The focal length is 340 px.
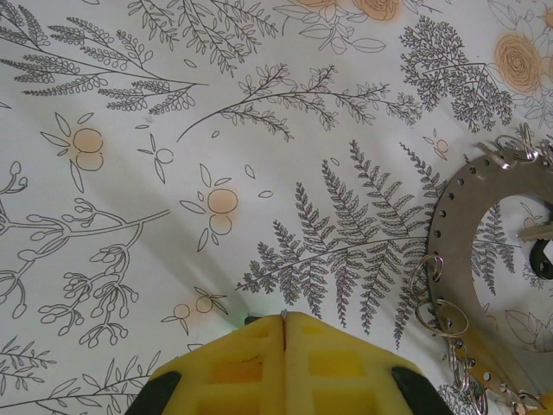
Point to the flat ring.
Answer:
(458, 216)

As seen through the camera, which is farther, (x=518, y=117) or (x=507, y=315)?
(x=518, y=117)

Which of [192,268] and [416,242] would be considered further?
[416,242]

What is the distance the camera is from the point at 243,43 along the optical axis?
0.158 m

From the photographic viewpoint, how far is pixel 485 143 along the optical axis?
0.642 ft

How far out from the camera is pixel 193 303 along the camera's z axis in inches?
5.34

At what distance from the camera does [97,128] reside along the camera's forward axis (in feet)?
0.439

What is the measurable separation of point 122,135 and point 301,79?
0.087 metres

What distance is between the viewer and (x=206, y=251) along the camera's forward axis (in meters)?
0.140

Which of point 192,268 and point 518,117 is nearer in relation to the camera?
point 192,268

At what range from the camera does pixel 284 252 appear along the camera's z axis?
0.150 m

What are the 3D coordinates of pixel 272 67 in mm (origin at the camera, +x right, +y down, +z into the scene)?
(-3, -67, 161)

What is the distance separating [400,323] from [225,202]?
10.2cm

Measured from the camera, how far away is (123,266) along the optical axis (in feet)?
0.426

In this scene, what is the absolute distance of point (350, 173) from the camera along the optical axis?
166 millimetres

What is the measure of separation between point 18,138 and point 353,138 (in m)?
0.143

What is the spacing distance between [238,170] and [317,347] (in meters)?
0.094

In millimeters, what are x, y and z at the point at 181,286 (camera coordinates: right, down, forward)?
(-39, 32, 135)
